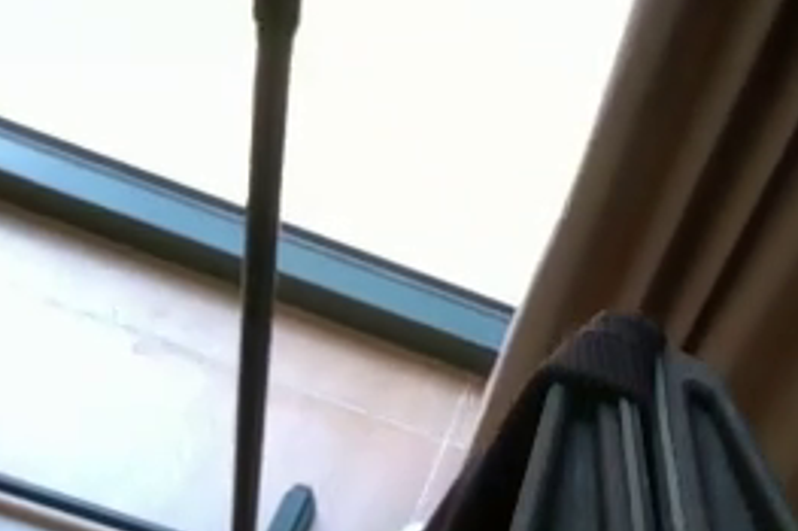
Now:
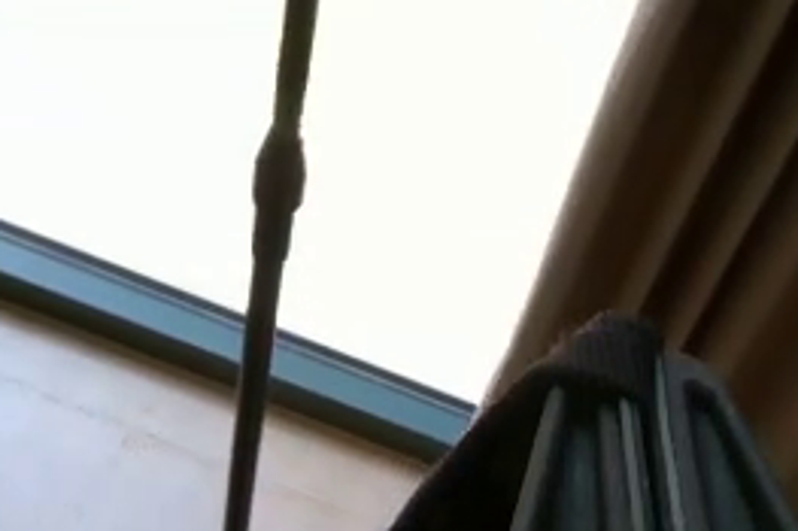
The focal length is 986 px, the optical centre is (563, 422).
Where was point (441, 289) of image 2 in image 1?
[475, 178]
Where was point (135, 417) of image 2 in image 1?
[146, 321]
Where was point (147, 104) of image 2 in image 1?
out of view
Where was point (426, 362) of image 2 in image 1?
[459, 263]
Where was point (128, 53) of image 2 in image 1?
out of view
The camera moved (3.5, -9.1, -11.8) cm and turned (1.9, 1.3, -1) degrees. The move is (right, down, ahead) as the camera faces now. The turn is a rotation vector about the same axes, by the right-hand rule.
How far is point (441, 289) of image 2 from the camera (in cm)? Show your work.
Same point in image 1: (475, 178)
Lens distortion: small
Corrected for the turn = (475, 178) rotated by (-1.9, -1.3, 1) degrees = (457, 210)
Parallax in y = 210 - 289 = -79 px
Pixels from centre = 210 - 422 = -212 px
Depth = (focal length · move down - pixels from centre · move ahead) / parallax = (986 · (-9.1) - (-212) · (-11.8)) / (-79) = (-8972.6 - 2501.6) / (-79) = -11474.2 / (-79) = 145.2 cm
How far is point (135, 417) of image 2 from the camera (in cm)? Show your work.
Same point in image 1: (146, 321)
Lens distortion: small
Corrected for the turn = (146, 321) rotated by (-1.9, -1.3, 1) degrees = (122, 346)
Parallax in y = 346 - 417 = -71 px
Pixels from centre = 346 - 422 = -76 px
Depth = (focal length · move down - pixels from centre · move ahead) / parallax = (986 · (-9.1) - (-76) · (-11.8)) / (-71) = (-8972.6 - 896.8) / (-71) = -9869.4 / (-71) = 139.0 cm
